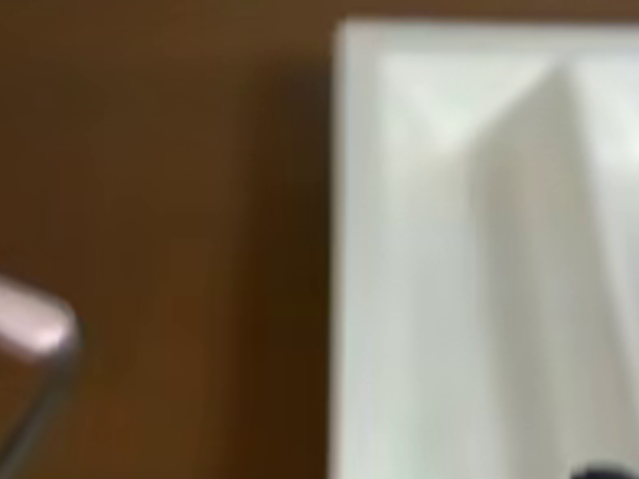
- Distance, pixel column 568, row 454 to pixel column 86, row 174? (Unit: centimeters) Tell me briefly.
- Straight line: 22.9 centimetres.
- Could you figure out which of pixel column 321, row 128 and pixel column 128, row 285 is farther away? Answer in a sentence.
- Pixel column 321, row 128, it's more distant.
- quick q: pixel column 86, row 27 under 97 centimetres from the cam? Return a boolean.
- True
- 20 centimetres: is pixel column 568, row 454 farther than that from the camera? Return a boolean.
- True
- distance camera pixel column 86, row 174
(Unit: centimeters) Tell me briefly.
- Maybe 48.1 centimetres.
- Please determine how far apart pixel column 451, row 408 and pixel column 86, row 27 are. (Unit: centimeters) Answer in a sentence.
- That's roughly 27.8 centimetres.
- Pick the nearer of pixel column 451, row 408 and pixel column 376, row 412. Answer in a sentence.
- Pixel column 376, row 412 is nearer the lens.
